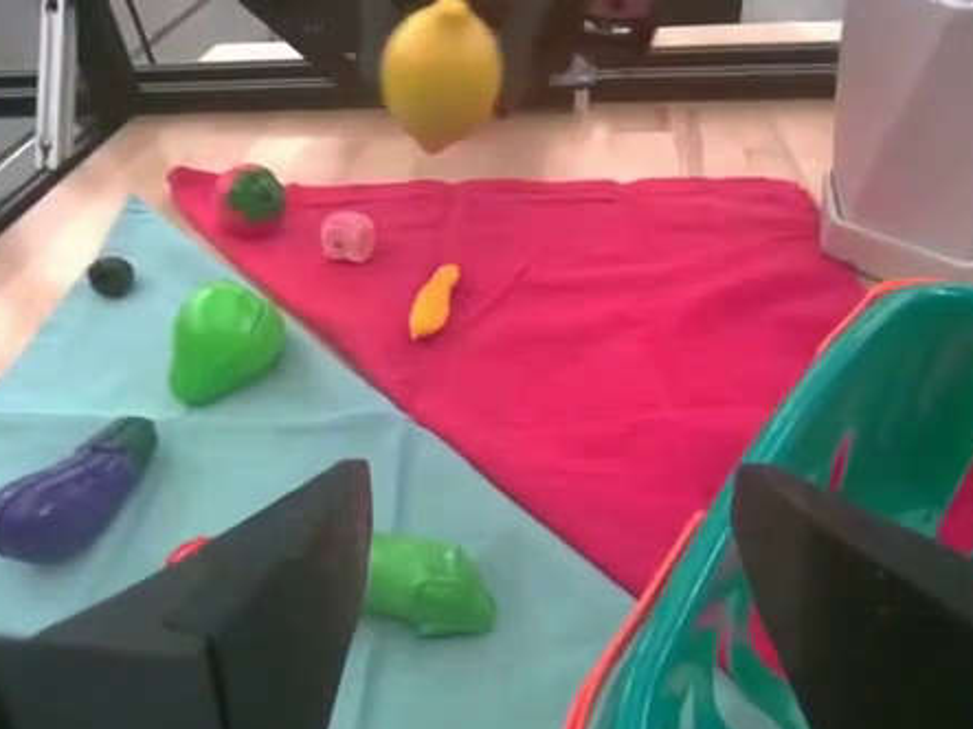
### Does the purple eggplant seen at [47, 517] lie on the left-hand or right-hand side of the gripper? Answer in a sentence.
With the gripper as reference, the purple eggplant seen at [47, 517] sits to the left.

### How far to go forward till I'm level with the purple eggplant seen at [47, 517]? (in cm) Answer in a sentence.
Looking down the gripper's axis, the fingertips are behind the purple eggplant seen at [47, 517] by 14 cm.

